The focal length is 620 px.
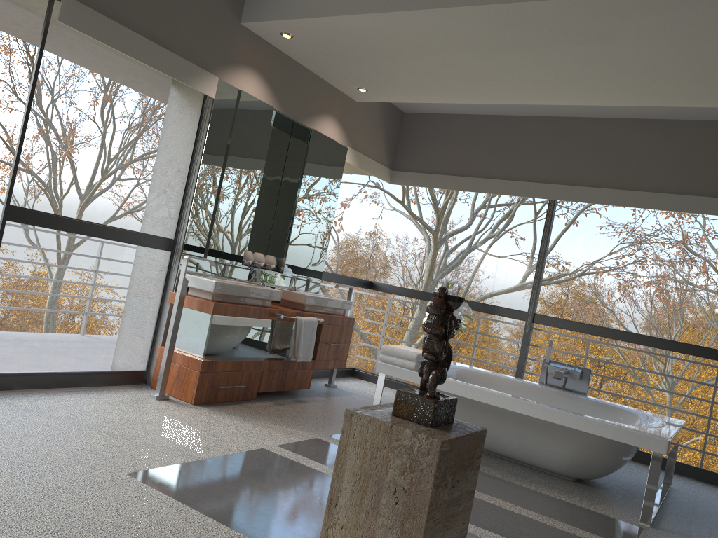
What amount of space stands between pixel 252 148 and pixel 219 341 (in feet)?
5.19

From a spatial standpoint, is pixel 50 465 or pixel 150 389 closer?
pixel 50 465

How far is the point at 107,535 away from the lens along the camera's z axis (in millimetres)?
2168

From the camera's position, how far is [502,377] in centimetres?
525

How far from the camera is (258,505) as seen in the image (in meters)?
2.71

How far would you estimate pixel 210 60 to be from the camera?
4.51 m

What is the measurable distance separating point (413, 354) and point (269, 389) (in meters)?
1.25

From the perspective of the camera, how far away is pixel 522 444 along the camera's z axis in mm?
4254

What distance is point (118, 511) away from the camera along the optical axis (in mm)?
2378

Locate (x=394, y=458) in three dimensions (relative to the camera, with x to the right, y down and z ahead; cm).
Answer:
(9, 50, 158)

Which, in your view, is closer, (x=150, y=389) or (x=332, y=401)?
(x=150, y=389)

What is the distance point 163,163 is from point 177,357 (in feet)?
15.2

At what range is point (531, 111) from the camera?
6.05m

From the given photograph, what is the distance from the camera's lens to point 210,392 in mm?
4341

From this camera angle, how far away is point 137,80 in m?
8.65

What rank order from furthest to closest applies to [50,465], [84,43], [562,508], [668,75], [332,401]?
1. [84,43]
2. [332,401]
3. [668,75]
4. [562,508]
5. [50,465]

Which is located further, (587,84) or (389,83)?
(389,83)

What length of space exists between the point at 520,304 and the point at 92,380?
5214mm

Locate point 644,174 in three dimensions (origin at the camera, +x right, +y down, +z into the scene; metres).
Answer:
(2.55, -0.79, 5.55)

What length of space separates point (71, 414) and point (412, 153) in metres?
4.49

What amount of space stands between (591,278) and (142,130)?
62.2 ft

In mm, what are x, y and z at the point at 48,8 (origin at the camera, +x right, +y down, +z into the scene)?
(-1772, -1456, 3551)

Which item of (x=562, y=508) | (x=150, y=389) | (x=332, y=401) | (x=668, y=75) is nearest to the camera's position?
(x=562, y=508)
